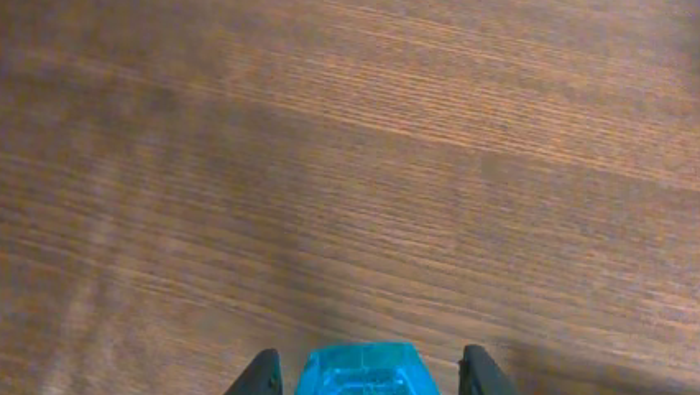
Find the real distance, not the image one, between the spot at (130, 45) and the spot at (235, 372). No need to be exact. -> 185 millimeters
How far from the spot at (285, 218) is the spot at (109, 219)? No need to be exact. -> 90 millimeters
How far is the spot at (235, 372) from where the picture was taken? No need to be exact. -> 252 millimeters
